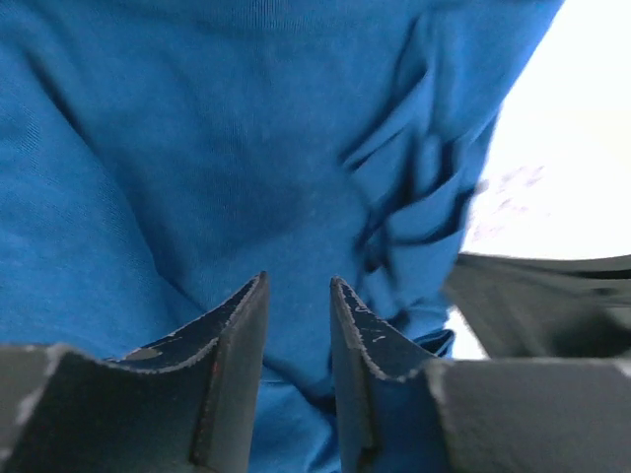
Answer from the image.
- distance camera the spot at pixel x=477, y=304
(in centimetres)
- Roughly 19.8 centimeters.
- distance camera the spot at pixel x=534, y=351
(in centimetres)
- Roughly 18.3 centimeters.
- distance camera the spot at pixel x=54, y=45
(in centimetres)
- Roughly 10.7 centimeters.
- distance camera the spot at pixel x=410, y=233
(in centimetres)
- Roughly 21.4 centimeters.
- distance camera the spot at pixel x=418, y=210
(in centimetres)
- Roughly 20.8 centimeters.
- distance camera the spot at pixel x=81, y=132
(in centimetres)
- Roughly 11.7 centimeters.
